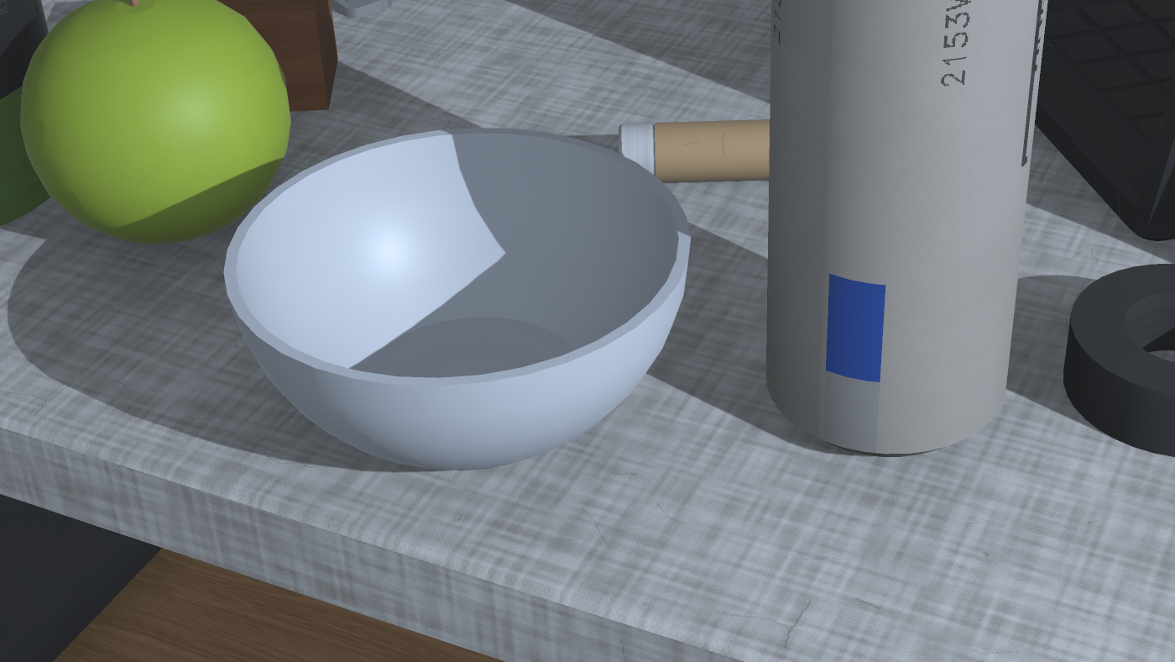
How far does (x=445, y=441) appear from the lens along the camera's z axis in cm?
44.3

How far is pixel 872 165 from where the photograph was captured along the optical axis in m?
0.424

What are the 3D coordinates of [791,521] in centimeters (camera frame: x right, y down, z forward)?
(4.9, 4.6, 46.1)

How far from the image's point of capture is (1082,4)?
2.135 feet

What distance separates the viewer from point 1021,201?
0.447m

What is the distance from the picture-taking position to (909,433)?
467 millimetres

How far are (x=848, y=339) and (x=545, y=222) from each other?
107mm

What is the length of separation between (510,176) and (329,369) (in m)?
0.110

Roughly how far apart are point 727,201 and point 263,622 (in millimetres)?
816

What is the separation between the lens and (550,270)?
0.525 meters

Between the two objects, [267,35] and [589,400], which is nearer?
[589,400]

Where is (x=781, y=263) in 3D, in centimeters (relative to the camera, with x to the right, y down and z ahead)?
(4.7, -1.6, 46.1)

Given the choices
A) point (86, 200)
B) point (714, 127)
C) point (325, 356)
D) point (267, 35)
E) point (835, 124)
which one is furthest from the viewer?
point (267, 35)

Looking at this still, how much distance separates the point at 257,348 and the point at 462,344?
0.080 metres

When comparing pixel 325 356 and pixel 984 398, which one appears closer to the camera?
pixel 984 398

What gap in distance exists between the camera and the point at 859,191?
0.429 metres

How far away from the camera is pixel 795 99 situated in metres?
0.430
